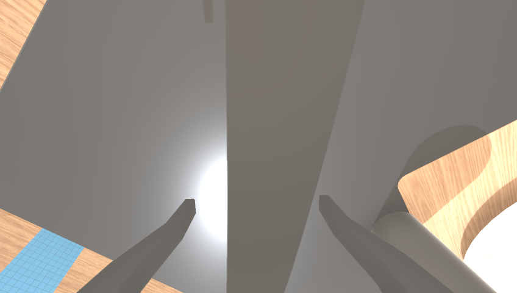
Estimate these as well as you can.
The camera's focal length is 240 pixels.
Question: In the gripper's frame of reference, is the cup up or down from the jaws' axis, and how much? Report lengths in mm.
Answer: Down 85 mm.

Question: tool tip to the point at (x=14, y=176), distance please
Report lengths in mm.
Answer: 263 mm.

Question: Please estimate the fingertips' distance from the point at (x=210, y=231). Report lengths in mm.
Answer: 174 mm.

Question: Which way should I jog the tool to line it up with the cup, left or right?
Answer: Right.

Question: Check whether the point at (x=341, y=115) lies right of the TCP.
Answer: Yes.

